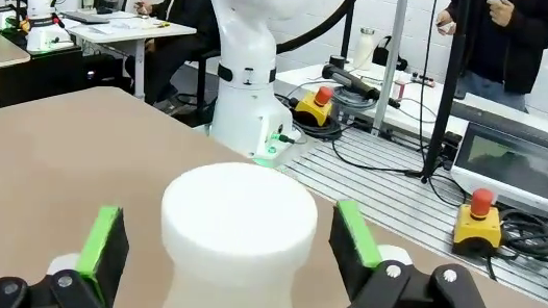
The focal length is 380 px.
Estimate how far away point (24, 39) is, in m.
1.676
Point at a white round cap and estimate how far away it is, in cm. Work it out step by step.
Position in the image: (239, 221)
Endpoints: (162, 224), (316, 224)
Apparent size = 316 - 162 = 154 px
True size ≈ 4.8 cm
Depth = focal length * true size / apparent size = 380 * 4.8 / 154 = 11.8 cm
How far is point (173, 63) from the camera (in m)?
2.343
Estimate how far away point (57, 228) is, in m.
0.332
